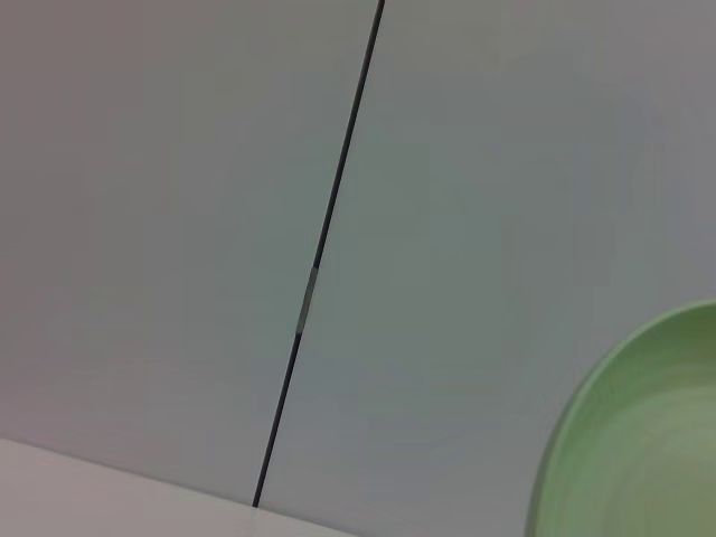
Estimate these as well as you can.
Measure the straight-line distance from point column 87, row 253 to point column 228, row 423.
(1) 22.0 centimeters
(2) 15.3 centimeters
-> 2
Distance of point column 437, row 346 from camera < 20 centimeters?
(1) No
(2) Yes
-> 1
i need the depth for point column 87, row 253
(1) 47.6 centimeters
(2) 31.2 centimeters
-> 1
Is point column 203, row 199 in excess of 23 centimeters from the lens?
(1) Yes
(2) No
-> 1
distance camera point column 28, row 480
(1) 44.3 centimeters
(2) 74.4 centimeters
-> 1
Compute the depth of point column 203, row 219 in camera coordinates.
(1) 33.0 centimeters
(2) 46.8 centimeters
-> 2
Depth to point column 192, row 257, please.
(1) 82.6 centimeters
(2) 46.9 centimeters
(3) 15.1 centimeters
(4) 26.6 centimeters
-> 2
